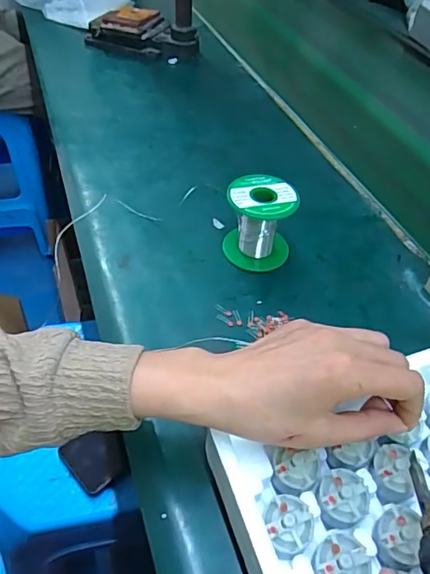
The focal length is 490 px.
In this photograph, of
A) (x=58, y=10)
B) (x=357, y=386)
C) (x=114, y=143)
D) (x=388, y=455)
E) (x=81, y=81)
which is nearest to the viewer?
(x=357, y=386)

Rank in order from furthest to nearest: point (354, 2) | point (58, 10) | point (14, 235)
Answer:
point (14, 235)
point (354, 2)
point (58, 10)

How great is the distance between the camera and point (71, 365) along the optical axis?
31.0cm

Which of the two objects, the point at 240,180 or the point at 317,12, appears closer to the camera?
the point at 240,180

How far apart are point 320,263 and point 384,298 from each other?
0.073 meters

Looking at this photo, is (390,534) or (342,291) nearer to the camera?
(390,534)

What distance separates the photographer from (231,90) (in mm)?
780

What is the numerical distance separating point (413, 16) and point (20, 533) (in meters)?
1.160

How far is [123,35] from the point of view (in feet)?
2.704

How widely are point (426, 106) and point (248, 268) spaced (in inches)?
28.13

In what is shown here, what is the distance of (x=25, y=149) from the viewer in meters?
1.335

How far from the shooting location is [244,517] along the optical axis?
11.91 inches

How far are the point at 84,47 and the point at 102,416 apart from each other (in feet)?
2.548

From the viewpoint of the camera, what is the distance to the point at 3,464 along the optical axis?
0.609 metres

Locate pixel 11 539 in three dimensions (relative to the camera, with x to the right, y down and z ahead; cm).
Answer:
(-22.9, 28.3, 57.9)

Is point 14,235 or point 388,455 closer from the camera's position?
point 388,455

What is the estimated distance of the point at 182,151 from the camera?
0.644 meters

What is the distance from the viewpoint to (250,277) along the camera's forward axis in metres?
0.493

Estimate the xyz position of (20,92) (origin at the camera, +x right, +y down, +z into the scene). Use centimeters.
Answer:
(-44.4, -44.5, 111.1)

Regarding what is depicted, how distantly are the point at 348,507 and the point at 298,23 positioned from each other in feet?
4.386

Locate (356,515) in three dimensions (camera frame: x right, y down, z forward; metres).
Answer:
(0.087, 0.140, 0.306)

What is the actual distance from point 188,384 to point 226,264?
22.4cm

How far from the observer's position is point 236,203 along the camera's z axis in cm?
45.8
